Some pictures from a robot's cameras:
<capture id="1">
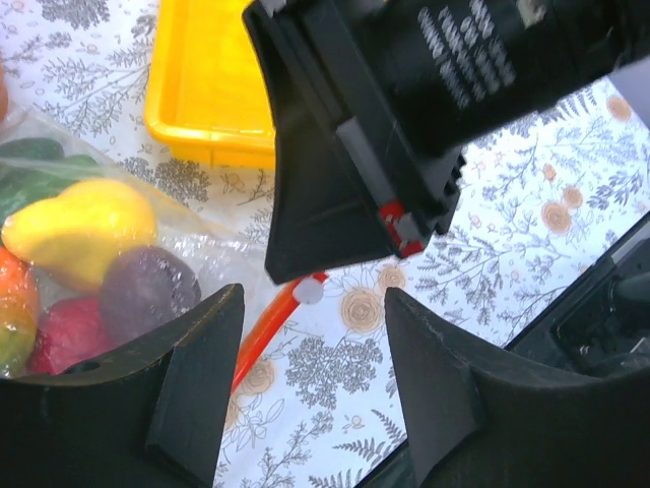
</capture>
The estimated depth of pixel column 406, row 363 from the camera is 11.3 cm.
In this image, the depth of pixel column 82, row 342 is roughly 21.1 cm.
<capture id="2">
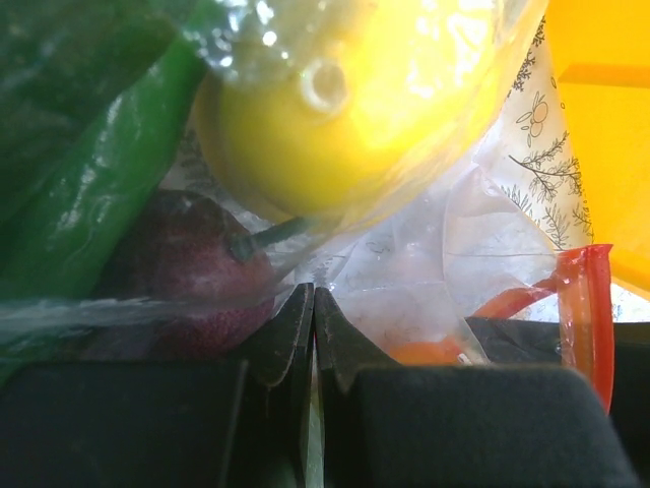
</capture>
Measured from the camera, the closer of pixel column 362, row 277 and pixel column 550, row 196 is pixel column 362, row 277.
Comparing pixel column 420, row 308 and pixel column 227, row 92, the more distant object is pixel column 420, row 308.
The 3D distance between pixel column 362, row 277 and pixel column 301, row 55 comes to 10.8 cm.
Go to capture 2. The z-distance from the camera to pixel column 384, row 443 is 3.0 cm.
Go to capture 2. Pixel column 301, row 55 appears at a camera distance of 8.9 cm.
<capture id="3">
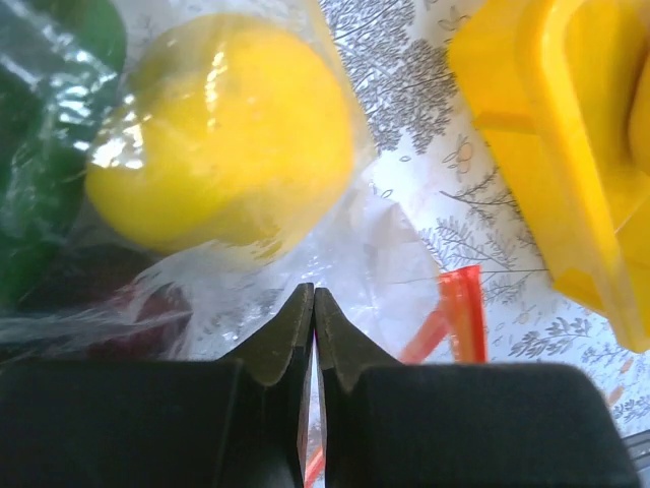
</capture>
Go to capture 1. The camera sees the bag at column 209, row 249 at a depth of 32.7 cm.
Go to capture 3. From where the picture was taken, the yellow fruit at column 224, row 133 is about 10.4 cm away.
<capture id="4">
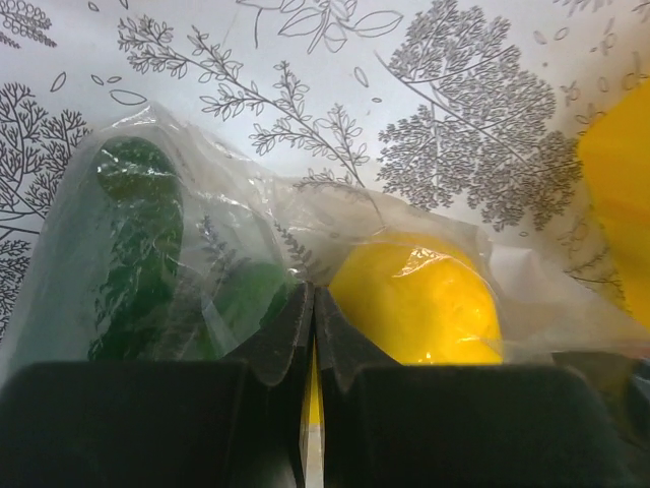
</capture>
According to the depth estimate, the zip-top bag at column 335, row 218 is 17.5 cm from the camera.
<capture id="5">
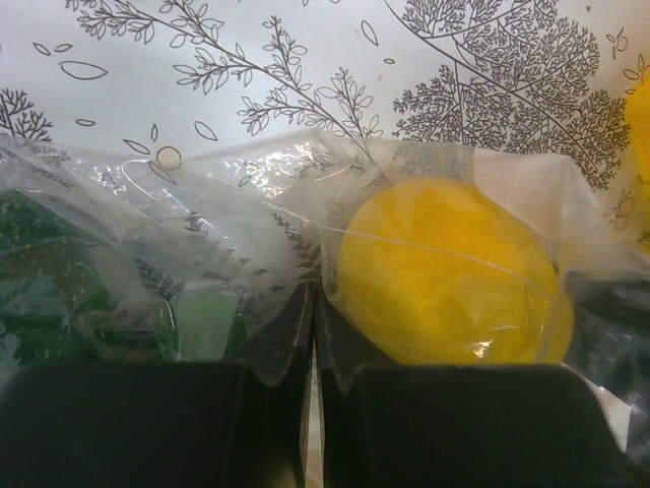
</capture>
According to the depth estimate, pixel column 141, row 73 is 11.5 cm from the camera.
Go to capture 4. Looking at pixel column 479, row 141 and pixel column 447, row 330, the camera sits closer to pixel column 447, row 330.
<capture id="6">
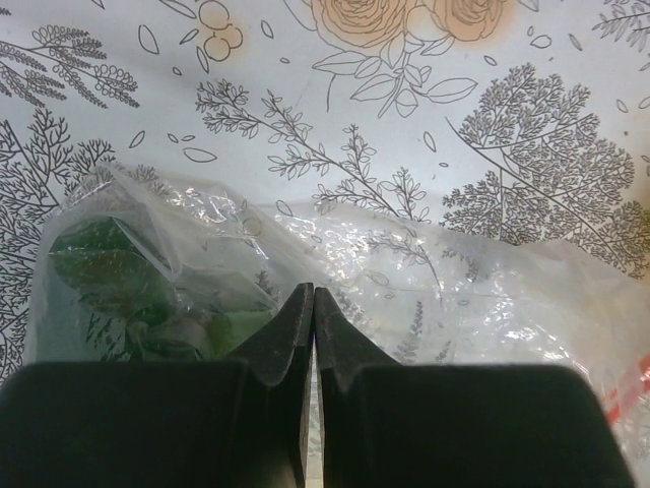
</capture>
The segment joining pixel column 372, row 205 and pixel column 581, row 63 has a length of 10.2 cm.
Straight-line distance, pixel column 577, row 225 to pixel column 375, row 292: 10.0 cm.
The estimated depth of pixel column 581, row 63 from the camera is 15.8 cm.
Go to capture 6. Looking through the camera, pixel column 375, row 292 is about 17.1 cm away.
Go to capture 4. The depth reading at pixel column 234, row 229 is 15.8 cm.
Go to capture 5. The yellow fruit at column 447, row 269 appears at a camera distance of 12.6 cm.
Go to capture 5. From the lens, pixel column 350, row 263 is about 13.6 cm away.
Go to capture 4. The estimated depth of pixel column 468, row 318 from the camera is 13.3 cm.
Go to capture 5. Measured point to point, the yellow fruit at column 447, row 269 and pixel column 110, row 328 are 11.4 cm apart.
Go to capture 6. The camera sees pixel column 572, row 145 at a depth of 16.8 cm.
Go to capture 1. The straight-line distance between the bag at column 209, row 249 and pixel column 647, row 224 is 51.2 cm.
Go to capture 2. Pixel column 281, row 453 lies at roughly 6.1 cm from the camera.
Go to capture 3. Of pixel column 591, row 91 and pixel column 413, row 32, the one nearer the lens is pixel column 413, row 32.
